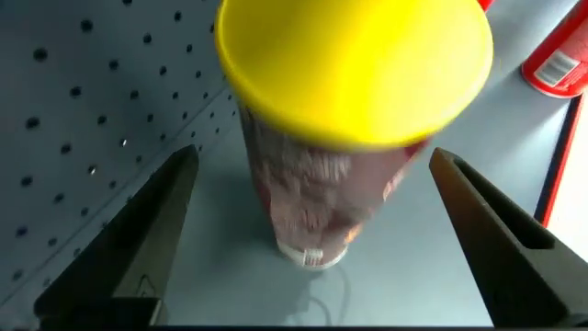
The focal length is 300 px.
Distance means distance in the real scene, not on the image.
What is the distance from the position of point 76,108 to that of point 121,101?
28 mm

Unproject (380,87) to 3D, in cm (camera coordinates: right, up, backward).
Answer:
(2.0, 1.9, -6.8)

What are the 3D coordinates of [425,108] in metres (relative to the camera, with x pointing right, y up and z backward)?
(0.030, 0.014, -0.068)

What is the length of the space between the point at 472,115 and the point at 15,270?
0.41 m

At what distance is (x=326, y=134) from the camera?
68mm

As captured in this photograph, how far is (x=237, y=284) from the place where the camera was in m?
0.24

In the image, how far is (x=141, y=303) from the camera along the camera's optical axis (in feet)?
0.21

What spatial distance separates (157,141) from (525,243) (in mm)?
239

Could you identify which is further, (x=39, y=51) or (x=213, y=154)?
(x=213, y=154)

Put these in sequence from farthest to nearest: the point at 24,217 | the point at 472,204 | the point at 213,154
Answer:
the point at 213,154
the point at 24,217
the point at 472,204

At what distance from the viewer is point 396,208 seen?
270 mm

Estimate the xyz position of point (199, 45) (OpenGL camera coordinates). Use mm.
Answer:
(-71, 98, -234)

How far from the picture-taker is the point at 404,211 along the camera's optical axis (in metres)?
0.27

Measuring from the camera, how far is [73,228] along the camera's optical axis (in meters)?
0.22

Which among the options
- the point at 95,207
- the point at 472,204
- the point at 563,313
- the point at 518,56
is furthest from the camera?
the point at 518,56

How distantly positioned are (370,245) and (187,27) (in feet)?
0.72

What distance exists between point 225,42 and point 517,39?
44.6 cm

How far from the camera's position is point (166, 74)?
220mm

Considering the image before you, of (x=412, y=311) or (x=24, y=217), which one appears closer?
(x=24, y=217)

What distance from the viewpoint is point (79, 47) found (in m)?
0.16

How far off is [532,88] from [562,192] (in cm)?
12.7

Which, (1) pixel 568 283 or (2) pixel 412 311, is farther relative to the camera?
(2) pixel 412 311

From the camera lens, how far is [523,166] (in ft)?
0.94
